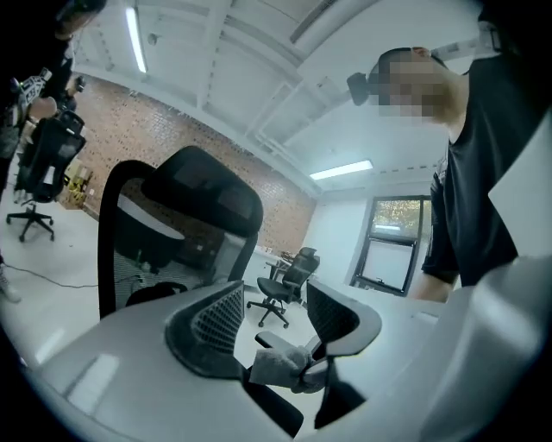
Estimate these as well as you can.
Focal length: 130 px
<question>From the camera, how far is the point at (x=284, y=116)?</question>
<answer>180 cm</answer>
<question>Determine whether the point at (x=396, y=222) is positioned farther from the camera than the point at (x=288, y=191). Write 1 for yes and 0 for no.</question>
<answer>0</answer>
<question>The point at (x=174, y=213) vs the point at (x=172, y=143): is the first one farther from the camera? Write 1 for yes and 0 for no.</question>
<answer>0</answer>
